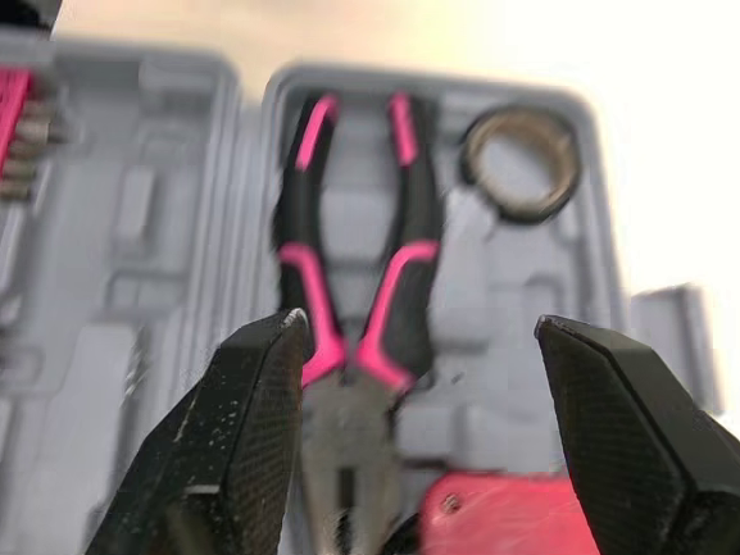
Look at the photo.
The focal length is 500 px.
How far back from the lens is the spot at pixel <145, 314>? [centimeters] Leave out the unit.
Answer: 15.5
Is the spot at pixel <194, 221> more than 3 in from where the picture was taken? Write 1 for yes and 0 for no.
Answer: 1
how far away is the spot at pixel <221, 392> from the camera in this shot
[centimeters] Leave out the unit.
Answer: 6.6
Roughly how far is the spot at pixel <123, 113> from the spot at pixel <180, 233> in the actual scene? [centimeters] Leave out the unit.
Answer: 5.1
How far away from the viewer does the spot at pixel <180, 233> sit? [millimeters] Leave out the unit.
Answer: 165
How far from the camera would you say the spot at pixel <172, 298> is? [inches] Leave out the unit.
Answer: 6.3
